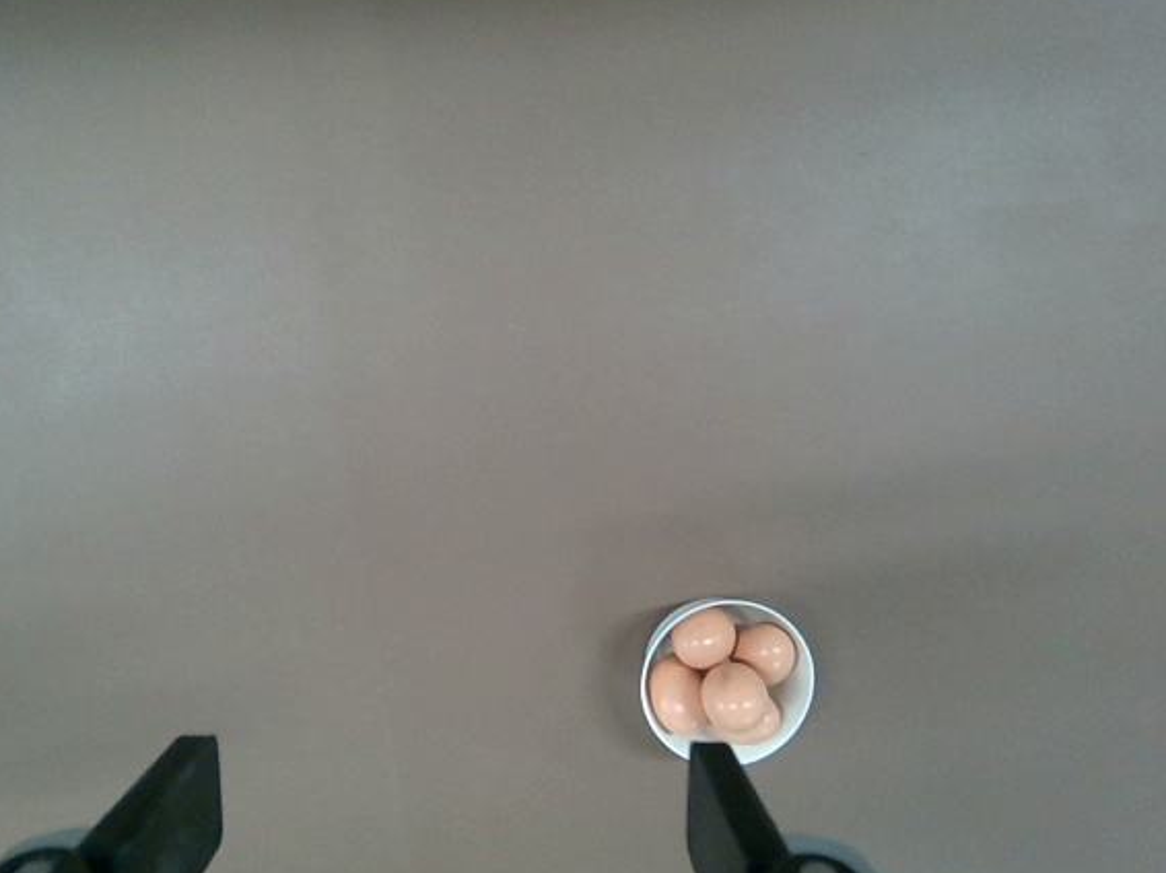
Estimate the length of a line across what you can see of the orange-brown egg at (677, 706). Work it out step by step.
True size ≈ 5.1 cm
Edge pixels: (669, 658), (683, 735)
Size in the image = √((683 - 669)² + (735 - 658)²) = 78 px
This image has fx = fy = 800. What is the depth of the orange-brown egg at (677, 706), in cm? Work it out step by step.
Depth = focal length × true size / size in the image = 800 × 5.1 / 78 = 52.3 cm
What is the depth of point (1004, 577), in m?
0.574
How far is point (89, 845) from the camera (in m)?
0.114
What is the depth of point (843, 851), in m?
0.594
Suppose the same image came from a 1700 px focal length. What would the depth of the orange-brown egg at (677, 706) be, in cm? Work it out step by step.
Depth = focal length × true size / size in the image = 1700 × 5.1 / 78 = 111.2 cm
